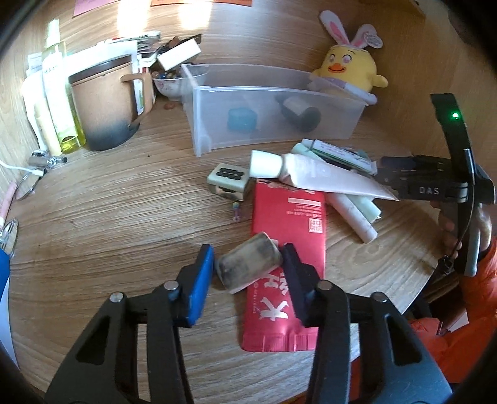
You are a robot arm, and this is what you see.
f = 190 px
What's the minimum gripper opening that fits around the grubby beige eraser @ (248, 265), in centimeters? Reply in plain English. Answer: The grubby beige eraser @ (248, 265) is approximately 2.5 centimeters in width.
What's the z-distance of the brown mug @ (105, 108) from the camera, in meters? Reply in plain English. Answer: Relative to the camera, the brown mug @ (105, 108) sits at a depth of 0.154 meters.
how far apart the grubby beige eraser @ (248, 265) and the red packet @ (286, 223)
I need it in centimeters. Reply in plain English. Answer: The actual distance between the grubby beige eraser @ (248, 265) and the red packet @ (286, 223) is close to 4.0 centimeters.
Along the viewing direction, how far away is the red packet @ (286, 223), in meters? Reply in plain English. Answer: The red packet @ (286, 223) lies at roughly 0.130 meters from the camera.
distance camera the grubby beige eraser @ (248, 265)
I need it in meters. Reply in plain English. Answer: From where the picture was taken, the grubby beige eraser @ (248, 265) is about 0.109 meters away.
